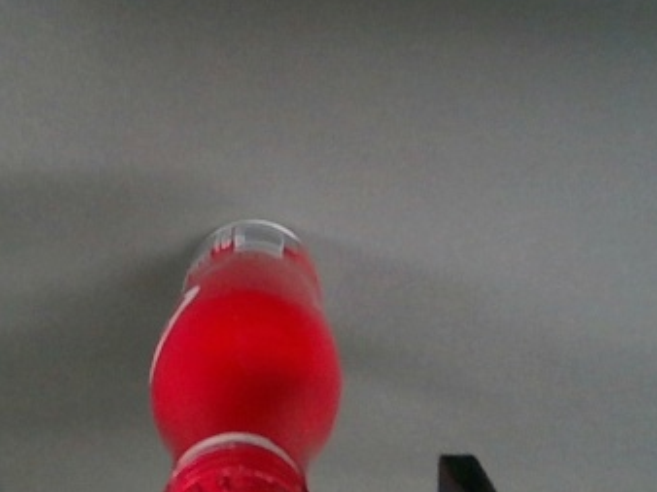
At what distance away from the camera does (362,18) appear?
11.18 inches

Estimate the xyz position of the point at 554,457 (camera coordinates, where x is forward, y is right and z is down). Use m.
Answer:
(0.327, 0.094, 0.088)

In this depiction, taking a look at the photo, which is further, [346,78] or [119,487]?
[119,487]

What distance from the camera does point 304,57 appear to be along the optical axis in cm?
28.4

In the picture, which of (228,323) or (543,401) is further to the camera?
(543,401)

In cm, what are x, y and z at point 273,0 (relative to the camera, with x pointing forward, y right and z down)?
(27.9, -2.1, -9.3)

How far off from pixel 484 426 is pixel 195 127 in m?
0.171

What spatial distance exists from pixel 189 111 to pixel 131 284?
73 millimetres

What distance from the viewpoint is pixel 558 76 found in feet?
0.971

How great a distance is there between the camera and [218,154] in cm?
28.8

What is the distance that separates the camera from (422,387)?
1.033 feet

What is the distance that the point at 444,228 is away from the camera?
30.3 centimetres

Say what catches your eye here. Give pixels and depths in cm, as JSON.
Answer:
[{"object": "dark grey table", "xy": [556, 35], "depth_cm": 29.3}, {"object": "coke bottle", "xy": [242, 415], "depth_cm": 15.4}]

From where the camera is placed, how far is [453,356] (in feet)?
1.029

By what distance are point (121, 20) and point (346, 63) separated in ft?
0.287

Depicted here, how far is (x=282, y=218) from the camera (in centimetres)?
29.5

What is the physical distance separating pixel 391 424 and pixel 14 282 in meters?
0.164

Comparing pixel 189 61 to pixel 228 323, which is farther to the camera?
pixel 189 61
